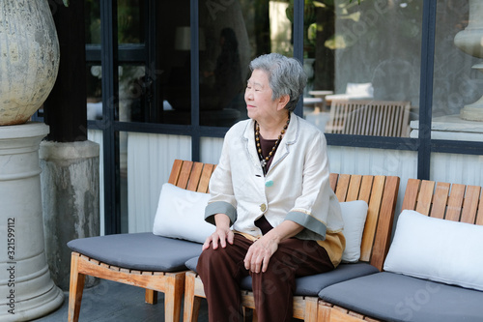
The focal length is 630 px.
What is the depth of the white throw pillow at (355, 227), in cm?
300.0
